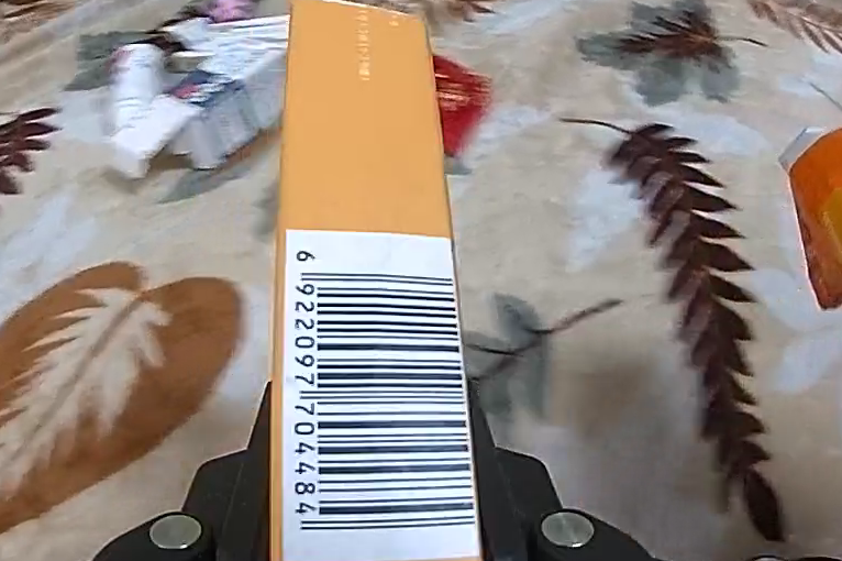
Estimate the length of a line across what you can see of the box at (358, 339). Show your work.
Physical span ≈ 2.3 cm
Opposite edges: (273, 339), (460, 339)
Apparent span = 460 - 273 = 187 px
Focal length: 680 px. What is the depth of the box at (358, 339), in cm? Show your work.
Distance = focal length × physical span / apparent span = 680 × 2.3 / 187 = 8.4 cm
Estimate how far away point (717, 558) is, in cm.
18.9
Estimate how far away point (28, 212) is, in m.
0.328
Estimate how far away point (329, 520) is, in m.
0.070
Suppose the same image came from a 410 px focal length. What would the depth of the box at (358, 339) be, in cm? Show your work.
Distance = focal length × physical span / apparent span = 410 × 2.3 / 187 = 5.0 cm
